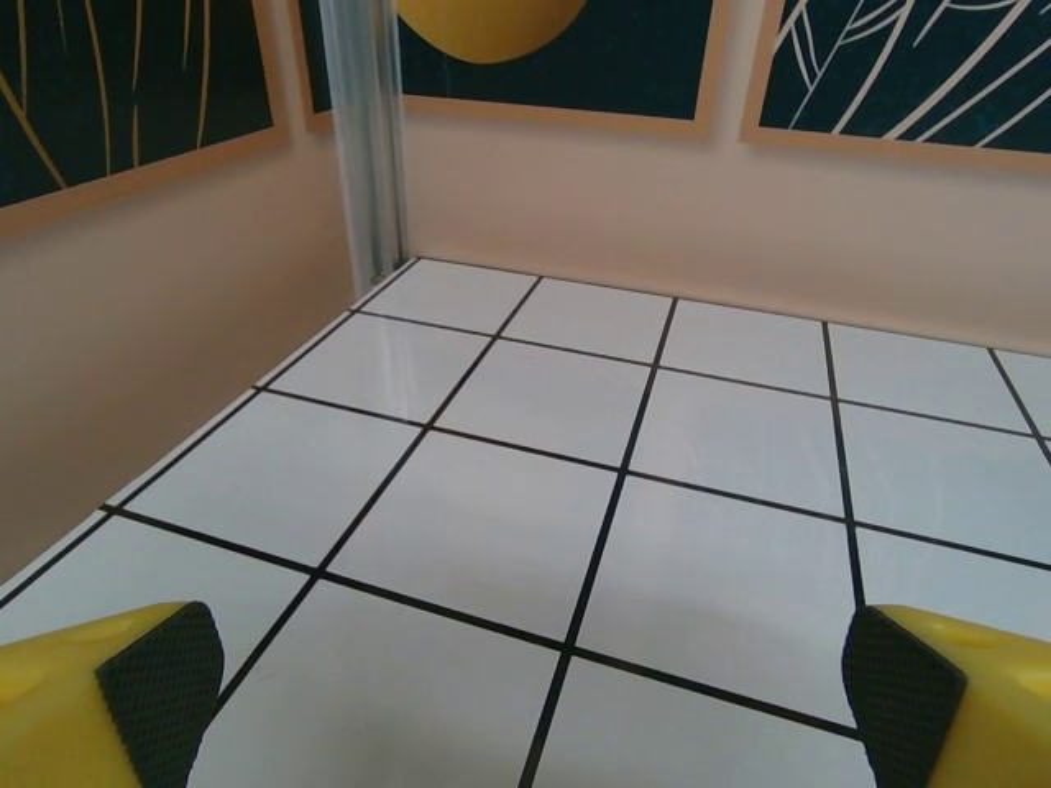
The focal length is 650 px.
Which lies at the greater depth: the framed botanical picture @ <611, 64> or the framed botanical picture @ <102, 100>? the framed botanical picture @ <611, 64>
